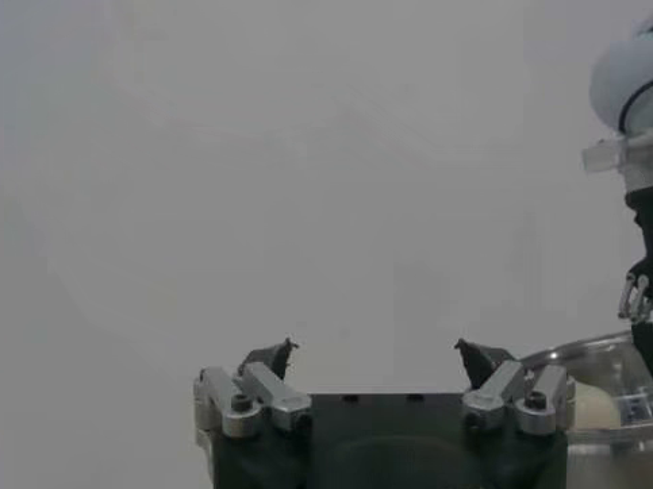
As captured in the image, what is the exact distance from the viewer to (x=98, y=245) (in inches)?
26.69

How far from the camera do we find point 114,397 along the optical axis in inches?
26.41

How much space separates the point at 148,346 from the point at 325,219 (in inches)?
12.81

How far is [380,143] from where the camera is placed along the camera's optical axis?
0.707 metres

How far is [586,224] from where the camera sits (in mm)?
713

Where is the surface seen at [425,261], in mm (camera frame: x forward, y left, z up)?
(695, -156, -27)

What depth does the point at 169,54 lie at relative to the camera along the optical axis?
2.295 ft

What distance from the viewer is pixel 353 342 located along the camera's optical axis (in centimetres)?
68.1

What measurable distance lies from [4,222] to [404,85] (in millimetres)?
641

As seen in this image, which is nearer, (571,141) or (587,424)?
(587,424)

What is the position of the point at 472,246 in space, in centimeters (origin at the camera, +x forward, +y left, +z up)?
(70.1, -23.5, -0.3)

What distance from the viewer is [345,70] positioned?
0.714 metres

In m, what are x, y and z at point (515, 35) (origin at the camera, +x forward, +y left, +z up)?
(0.737, -0.323, 0.355)

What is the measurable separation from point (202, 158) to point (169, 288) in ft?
0.662

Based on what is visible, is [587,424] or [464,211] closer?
[587,424]

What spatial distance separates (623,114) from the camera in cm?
38.0

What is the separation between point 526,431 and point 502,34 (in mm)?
761

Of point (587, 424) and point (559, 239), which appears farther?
point (559, 239)

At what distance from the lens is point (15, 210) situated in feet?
2.215

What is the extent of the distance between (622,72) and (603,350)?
0.301m

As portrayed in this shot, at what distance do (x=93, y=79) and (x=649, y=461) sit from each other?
2.622 feet
